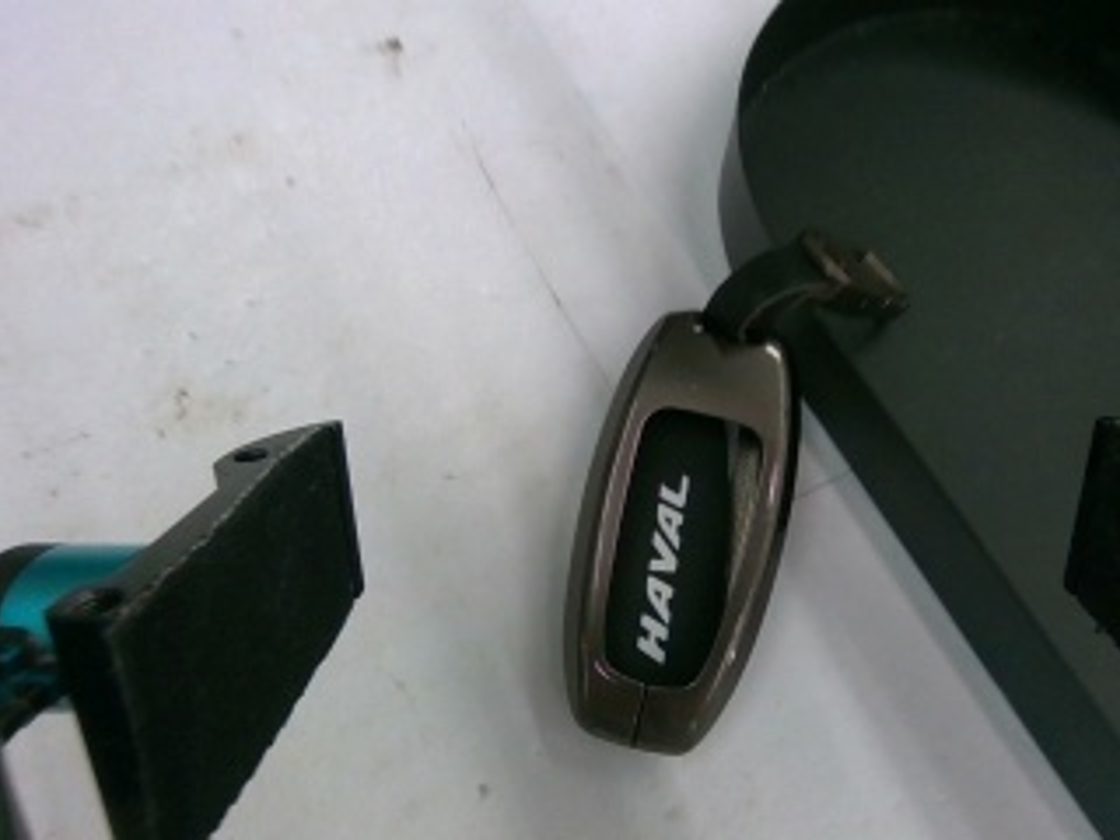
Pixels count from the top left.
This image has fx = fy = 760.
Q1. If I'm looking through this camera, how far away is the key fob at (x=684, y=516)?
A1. 15 centimeters

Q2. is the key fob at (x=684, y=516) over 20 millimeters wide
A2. yes

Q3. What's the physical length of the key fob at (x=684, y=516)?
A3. 8 centimeters

